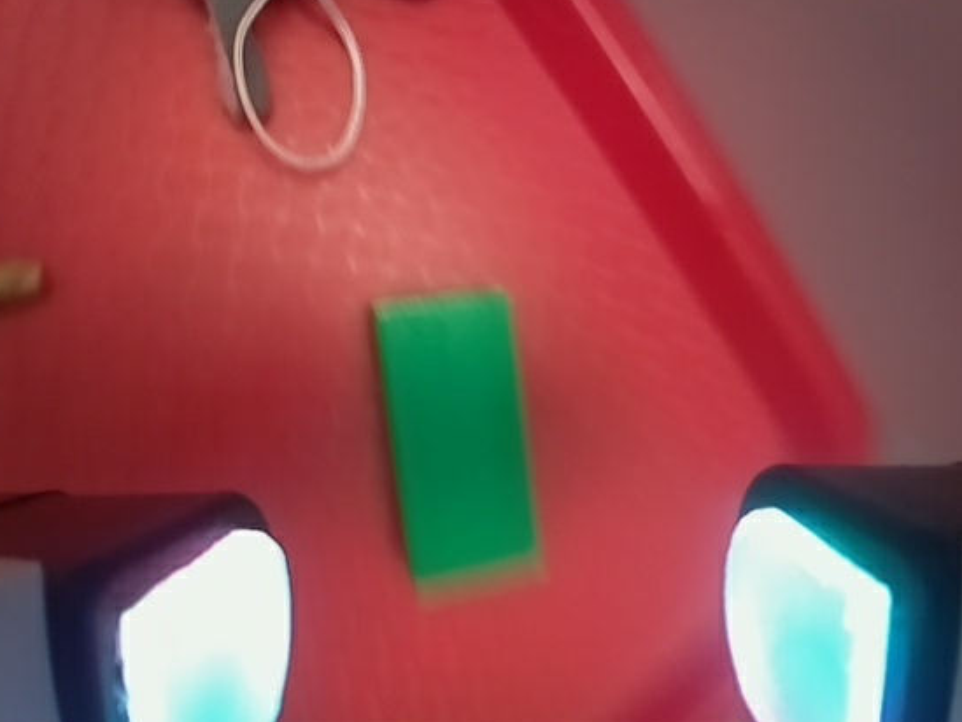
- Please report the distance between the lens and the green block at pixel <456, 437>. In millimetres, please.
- 143 mm
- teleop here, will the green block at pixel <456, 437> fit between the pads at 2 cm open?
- nope
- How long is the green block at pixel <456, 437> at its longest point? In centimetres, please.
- 7.5 cm
